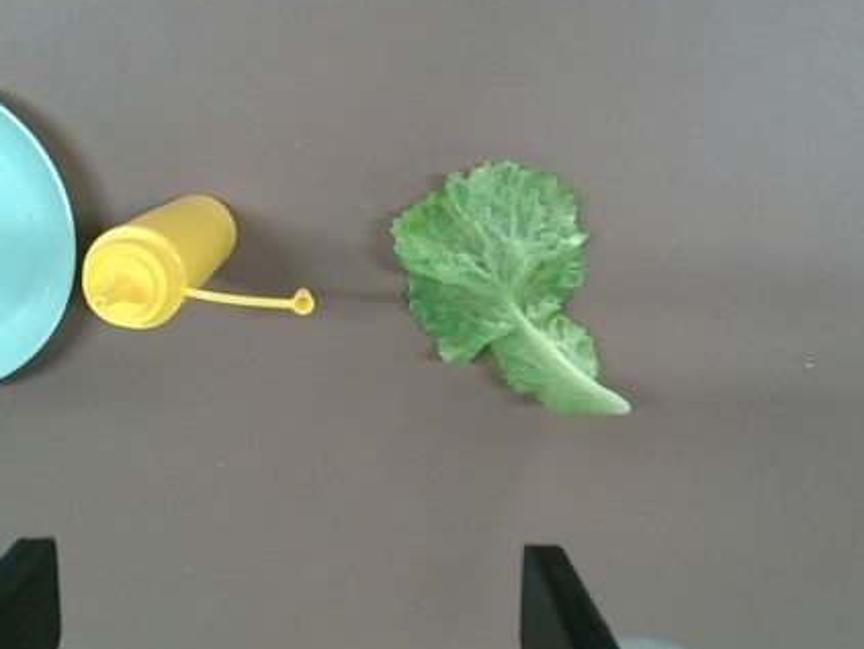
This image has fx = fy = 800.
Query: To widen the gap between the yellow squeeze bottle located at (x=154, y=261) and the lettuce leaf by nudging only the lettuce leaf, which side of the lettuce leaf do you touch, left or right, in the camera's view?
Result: left
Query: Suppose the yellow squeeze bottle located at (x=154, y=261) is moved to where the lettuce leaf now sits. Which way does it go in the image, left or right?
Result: right
